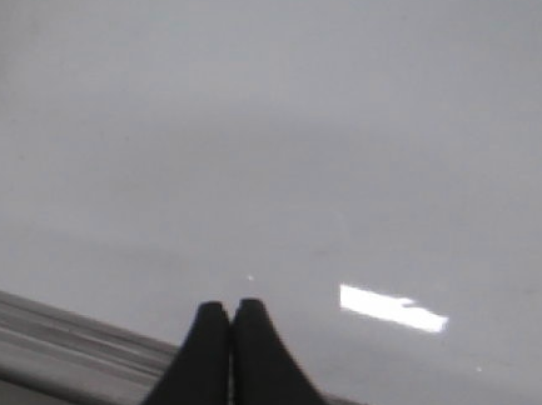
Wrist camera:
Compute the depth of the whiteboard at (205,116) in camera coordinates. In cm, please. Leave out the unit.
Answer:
16.1
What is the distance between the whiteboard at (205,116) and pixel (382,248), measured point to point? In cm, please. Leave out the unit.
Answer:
5.7
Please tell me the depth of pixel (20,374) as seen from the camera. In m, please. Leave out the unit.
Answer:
0.152
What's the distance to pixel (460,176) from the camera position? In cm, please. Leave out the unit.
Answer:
15.9
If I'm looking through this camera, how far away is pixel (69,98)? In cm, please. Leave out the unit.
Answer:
16.3
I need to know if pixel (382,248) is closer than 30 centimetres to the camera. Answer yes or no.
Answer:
yes
